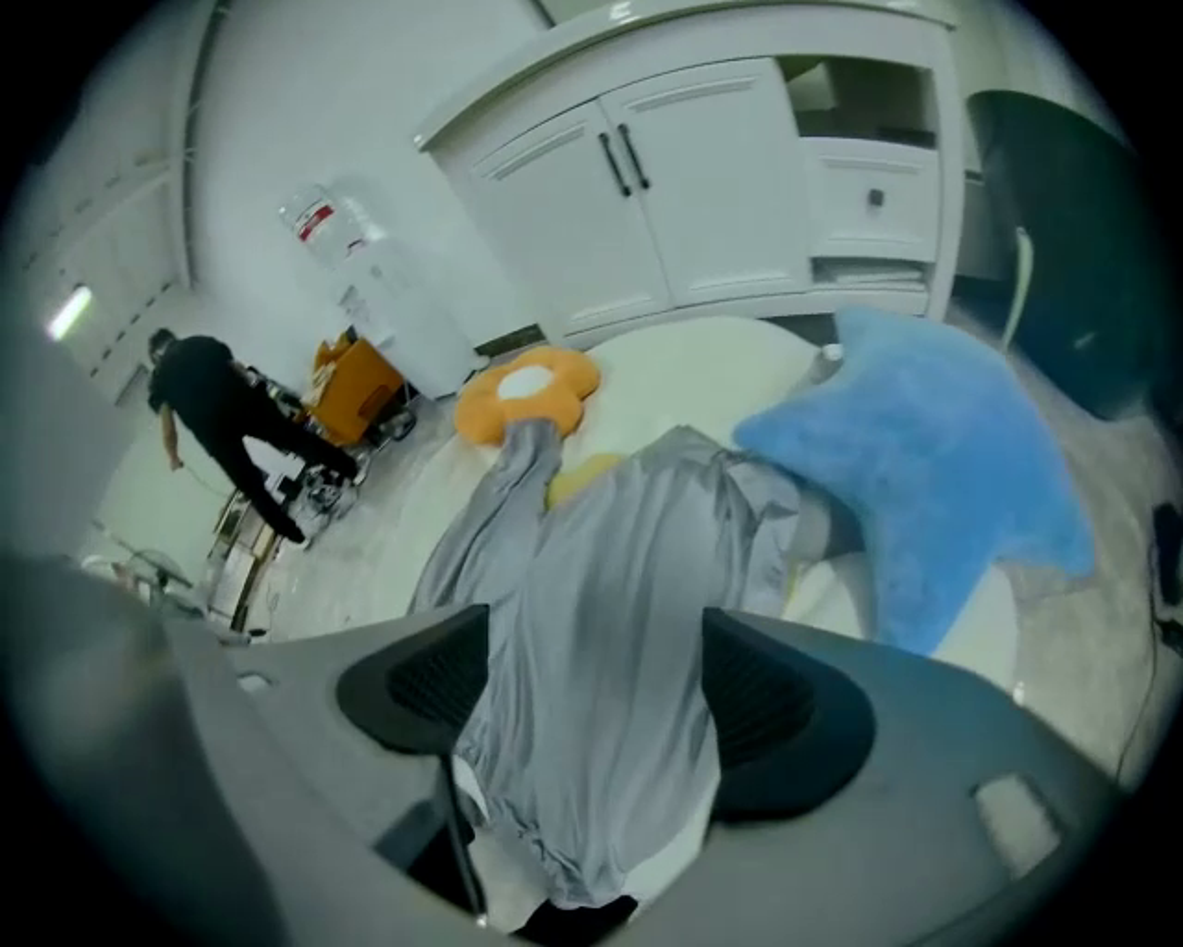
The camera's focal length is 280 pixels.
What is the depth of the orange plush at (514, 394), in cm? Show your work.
Physical size: about 27.7 cm
Edges: (458, 401), (598, 386)
Size in pixels = sqrt((598 - 458)^2 + (401 - 386)^2) = 141 px
Distance from the camera = focal length * physical size / size in pixels = 280 * 27.7 / 141 = 55.0 cm
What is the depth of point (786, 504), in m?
0.246
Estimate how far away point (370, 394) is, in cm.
135.1
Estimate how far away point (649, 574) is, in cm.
22.2
